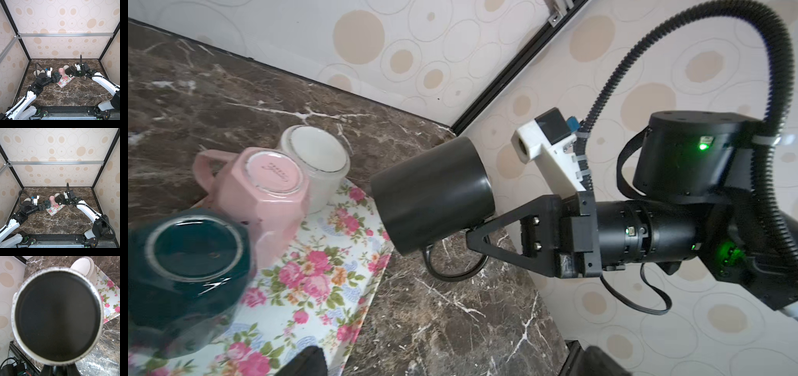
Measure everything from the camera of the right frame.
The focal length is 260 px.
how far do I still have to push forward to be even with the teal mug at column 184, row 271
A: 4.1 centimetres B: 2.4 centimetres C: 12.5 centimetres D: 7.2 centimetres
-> D
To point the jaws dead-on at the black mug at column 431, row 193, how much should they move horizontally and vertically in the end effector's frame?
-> 1.4 centimetres to the left; 0.4 centimetres up.
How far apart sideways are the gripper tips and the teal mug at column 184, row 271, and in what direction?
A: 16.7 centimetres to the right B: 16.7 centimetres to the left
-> B
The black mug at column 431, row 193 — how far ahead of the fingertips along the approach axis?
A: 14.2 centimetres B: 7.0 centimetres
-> A
